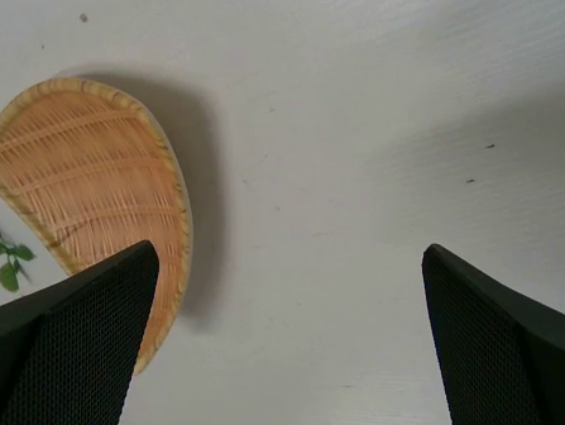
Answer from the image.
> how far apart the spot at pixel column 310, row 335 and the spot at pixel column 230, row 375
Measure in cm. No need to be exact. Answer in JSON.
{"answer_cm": 12}
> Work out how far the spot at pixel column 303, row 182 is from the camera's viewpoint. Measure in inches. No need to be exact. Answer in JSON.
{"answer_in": 12}
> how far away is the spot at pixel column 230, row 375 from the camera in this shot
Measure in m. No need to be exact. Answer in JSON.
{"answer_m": 0.46}
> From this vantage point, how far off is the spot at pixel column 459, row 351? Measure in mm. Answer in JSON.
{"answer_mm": 113}
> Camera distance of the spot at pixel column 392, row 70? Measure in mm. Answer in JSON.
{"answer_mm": 239}
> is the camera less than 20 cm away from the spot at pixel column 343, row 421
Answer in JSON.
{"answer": false}
